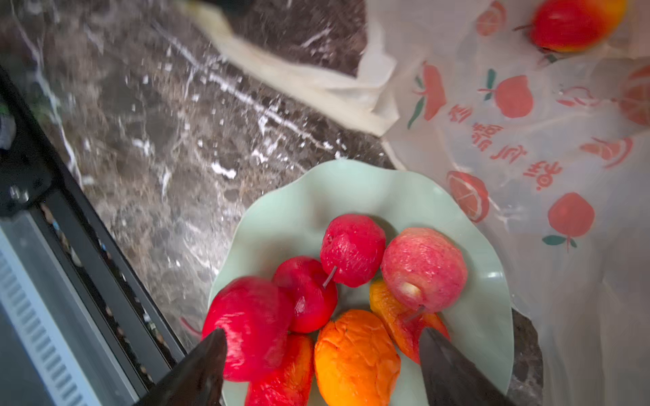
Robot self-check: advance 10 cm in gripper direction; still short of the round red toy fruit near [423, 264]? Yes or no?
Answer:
no
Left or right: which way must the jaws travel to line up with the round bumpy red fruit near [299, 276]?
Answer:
left
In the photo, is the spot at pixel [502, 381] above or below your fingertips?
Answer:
below
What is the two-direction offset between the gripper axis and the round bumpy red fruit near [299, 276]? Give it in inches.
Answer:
0.8 in to the left, 1.6 in down
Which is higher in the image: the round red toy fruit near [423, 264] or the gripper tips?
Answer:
the round red toy fruit near [423, 264]
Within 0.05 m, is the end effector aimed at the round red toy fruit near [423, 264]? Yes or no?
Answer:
no
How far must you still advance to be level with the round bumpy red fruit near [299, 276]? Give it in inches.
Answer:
3.1 in
